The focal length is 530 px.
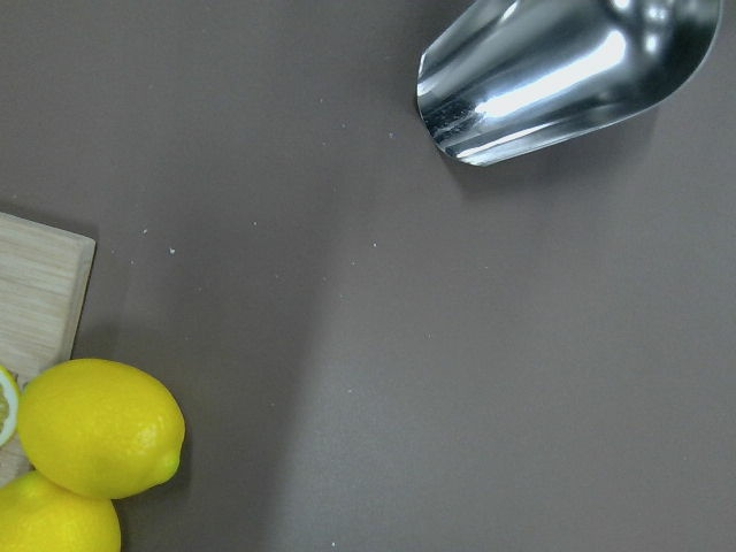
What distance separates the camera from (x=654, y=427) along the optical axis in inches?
12.13

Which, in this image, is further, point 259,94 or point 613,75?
point 259,94

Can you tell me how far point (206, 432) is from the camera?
0.321 meters

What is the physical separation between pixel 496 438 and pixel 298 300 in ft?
0.466

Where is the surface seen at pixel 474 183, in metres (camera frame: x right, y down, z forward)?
(0.060, -0.052, 0.303)

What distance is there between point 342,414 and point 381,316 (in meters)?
0.063

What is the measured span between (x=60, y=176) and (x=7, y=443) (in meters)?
0.157

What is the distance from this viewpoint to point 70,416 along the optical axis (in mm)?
262

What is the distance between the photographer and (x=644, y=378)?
306 millimetres

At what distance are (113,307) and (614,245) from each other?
0.295m

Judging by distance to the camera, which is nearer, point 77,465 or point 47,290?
point 77,465

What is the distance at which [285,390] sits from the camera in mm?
317

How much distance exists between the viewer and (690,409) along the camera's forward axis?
0.306 m

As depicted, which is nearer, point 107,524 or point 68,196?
point 107,524

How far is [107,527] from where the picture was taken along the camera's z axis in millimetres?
287

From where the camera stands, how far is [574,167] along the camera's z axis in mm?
300

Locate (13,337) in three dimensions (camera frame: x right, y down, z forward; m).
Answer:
(-0.204, 0.036, 0.304)

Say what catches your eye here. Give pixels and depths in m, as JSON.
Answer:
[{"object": "metal scoop", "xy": [564, 75], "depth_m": 0.275}]
